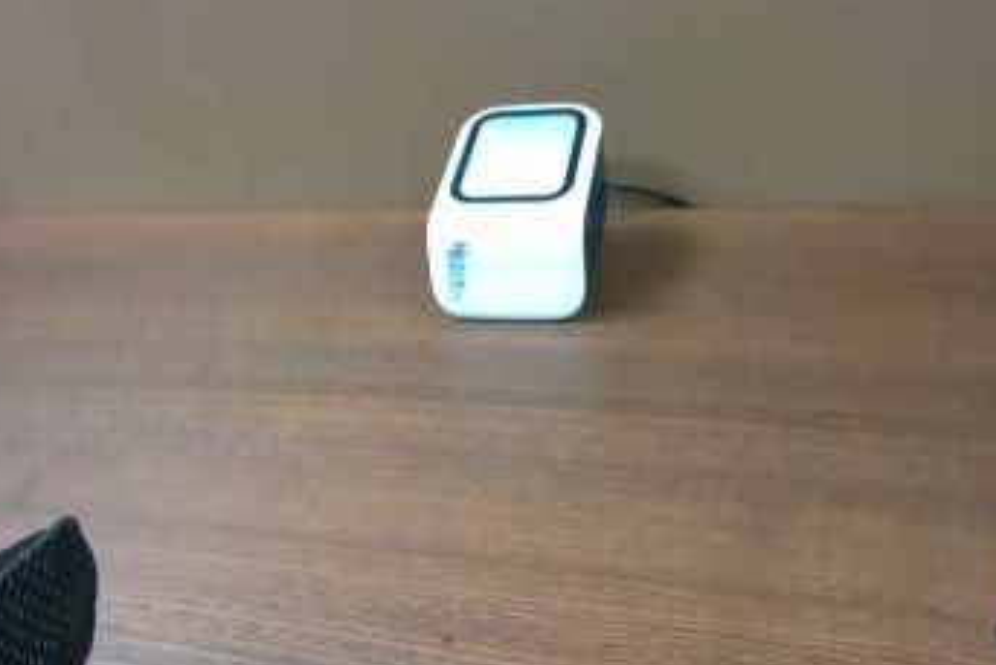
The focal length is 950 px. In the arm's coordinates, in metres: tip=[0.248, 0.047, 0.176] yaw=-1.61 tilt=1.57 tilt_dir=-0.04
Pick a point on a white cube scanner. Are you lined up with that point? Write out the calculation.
White cube scanner: at (521, 201)
Spot straight below the gripper: below the image
Offset right in the image ≈ -0.032 m
Offset up in the image ≈ 0.405 m
Image right, in the arm's axes = (cos(yaw), sin(yaw)) = (cos(-1.61), sin(-1.61)) = (-0.039, -0.999)
Image up, in the arm's axes = (-sin(yaw), cos(yaw)) = (0.999, -0.039)
Move = offset right · image right + offset up · image up = -0.032 · (-0.039, -0.999) + 0.405 · (0.999, -0.039) = (0.406, 0.016) m
Target = tip + move = (0.248, 0.047) + (0.406, 0.016) = (0.654, 0.063) m
Distance to move = √(0.406² + 0.016²) = 0.406 m
Lined up (within 0.02 m)? 0.406 ≥ 0.02, so no
